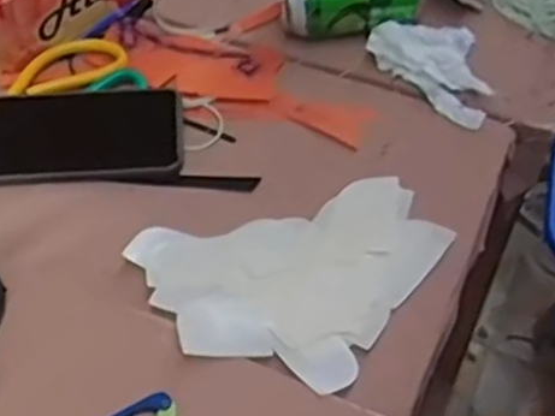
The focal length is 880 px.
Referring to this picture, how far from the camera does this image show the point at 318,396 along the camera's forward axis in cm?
52.4

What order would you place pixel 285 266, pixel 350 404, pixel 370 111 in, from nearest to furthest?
pixel 350 404, pixel 285 266, pixel 370 111

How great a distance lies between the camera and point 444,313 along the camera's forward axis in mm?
605

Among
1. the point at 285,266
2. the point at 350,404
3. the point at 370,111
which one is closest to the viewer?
the point at 350,404

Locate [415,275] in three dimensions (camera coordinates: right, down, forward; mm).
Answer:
(93, 46, 596)

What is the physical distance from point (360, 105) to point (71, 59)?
245 millimetres

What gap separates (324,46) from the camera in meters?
0.731

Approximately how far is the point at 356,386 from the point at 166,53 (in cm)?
33.7

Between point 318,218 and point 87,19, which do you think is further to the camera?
point 87,19

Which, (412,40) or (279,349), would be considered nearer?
(279,349)

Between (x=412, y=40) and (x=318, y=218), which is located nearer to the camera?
(x=318, y=218)

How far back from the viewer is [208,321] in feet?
1.836

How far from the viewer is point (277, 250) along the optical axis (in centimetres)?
61.2

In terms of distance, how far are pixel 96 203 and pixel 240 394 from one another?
200mm

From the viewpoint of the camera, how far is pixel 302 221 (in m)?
0.634

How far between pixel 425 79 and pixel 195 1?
8.58 inches

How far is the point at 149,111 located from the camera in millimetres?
680

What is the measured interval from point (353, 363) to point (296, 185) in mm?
167

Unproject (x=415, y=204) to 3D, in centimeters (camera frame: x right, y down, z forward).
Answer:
(9.9, -0.2, 63.7)

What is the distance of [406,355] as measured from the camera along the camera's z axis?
575 millimetres

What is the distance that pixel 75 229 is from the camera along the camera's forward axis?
0.626m

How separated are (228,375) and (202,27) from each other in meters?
0.345

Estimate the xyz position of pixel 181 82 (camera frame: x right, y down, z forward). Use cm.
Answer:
(-7.9, -10.3, 71.6)
